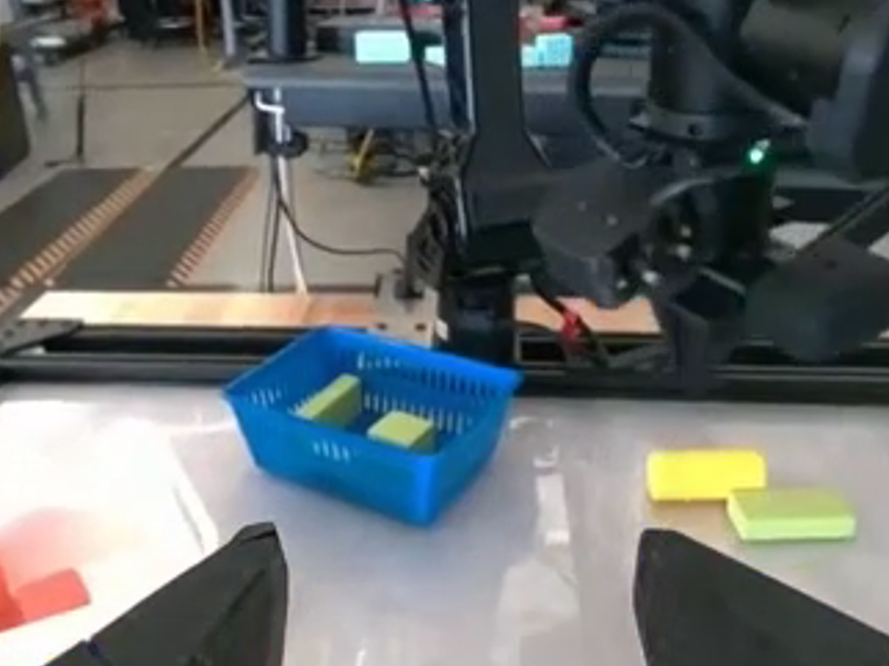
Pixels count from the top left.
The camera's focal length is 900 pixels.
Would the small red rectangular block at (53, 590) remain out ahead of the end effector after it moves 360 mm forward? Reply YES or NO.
NO.
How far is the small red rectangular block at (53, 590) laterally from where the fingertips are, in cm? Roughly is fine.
17 cm left.
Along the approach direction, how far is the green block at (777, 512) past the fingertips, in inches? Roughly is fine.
About 14 in.
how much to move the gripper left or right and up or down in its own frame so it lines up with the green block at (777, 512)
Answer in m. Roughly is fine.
0.21 m right; 0.17 m down.
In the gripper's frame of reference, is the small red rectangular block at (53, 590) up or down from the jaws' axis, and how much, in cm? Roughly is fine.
17 cm down.
